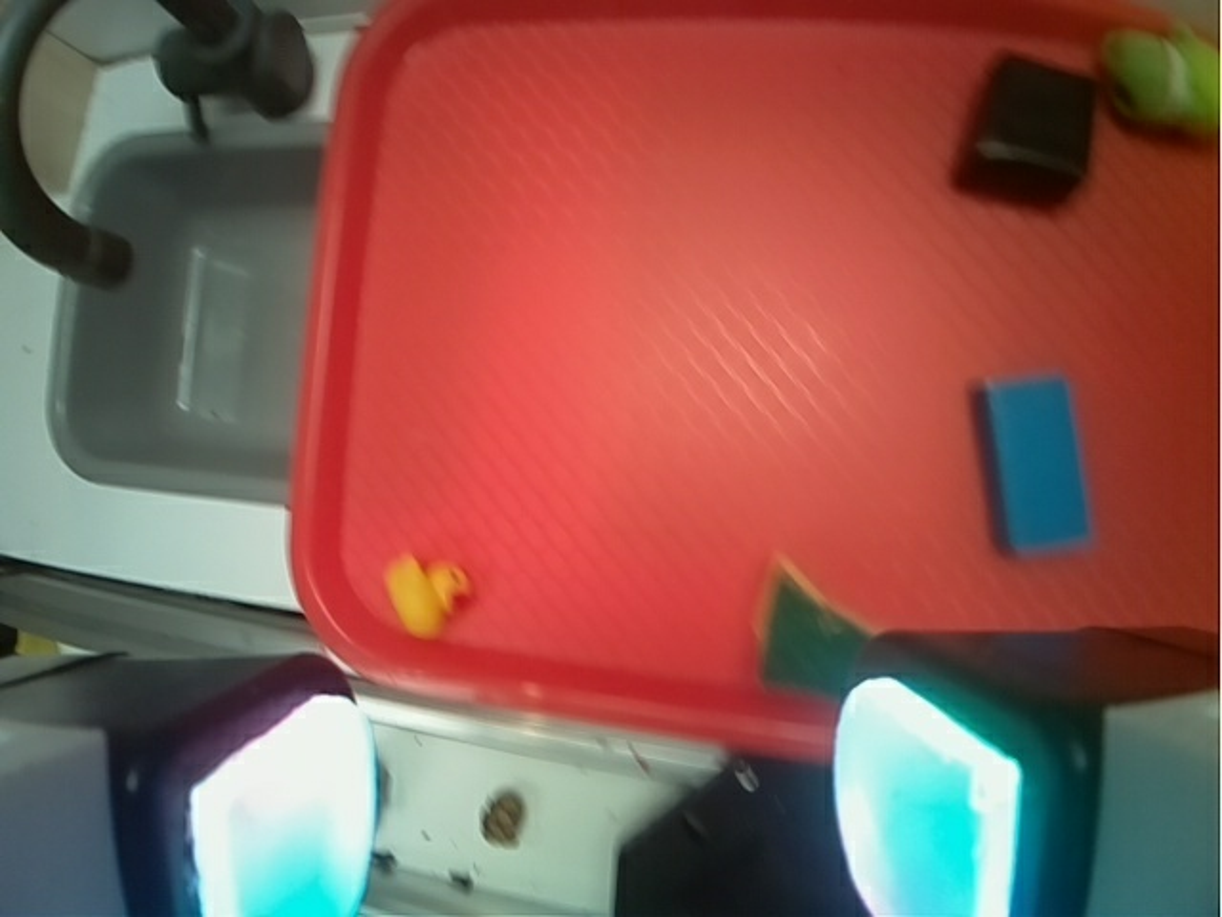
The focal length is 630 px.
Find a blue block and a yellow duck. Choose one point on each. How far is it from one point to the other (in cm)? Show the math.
Blue block: at (1041, 507), depth ≈ 22.9 cm
Yellow duck: at (426, 593), depth ≈ 25.3 cm
Offset in the image plane ≈ 23.9 cm
Depth offset = 25.3 - 22.9 = 2.4 cm
Straight-line distance = sqrt(offset in the image plane^2 + depth offset^2) = sqrt(23.9^2 + 2.4^2) = 24.0 cm
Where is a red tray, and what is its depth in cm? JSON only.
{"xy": [663, 297], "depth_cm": 26.1}
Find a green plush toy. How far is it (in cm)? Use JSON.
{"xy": [1165, 77], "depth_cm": 21.4}
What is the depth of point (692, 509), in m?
0.26
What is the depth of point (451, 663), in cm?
25.6
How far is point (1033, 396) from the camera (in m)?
0.23
